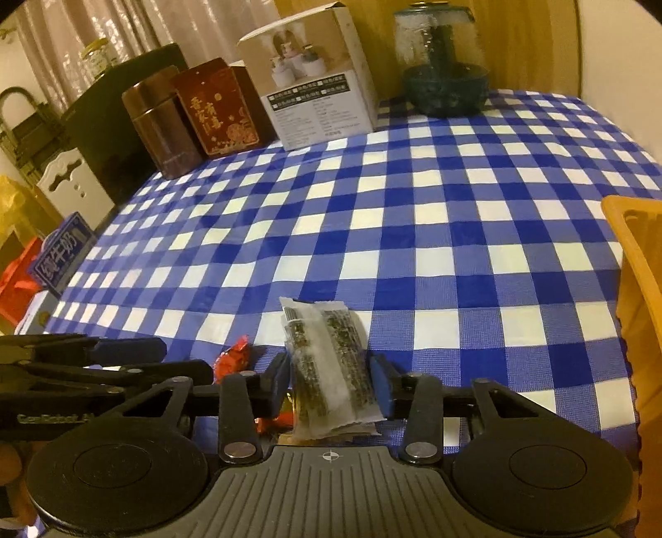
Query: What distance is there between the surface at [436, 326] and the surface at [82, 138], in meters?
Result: 1.028 meters
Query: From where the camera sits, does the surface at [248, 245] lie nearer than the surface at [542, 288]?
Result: nope
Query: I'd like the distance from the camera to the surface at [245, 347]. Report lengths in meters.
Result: 0.195 meters
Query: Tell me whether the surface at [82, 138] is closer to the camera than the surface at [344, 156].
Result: nope
